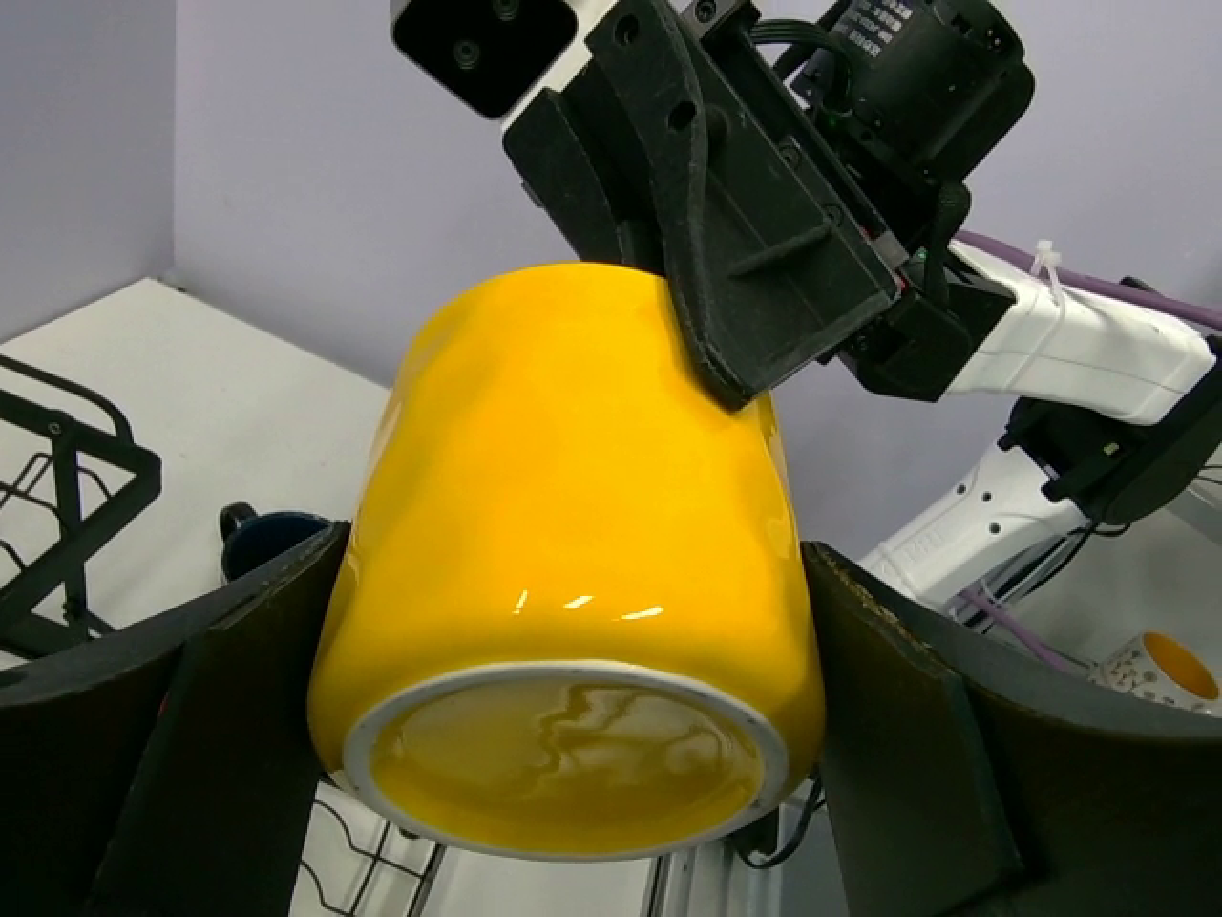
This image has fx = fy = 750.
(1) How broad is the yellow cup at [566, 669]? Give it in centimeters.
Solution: 7.1
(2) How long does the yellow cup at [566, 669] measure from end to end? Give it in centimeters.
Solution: 10.6
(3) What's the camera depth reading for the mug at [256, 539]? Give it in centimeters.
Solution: 53.6
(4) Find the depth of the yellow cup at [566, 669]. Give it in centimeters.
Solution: 9.1
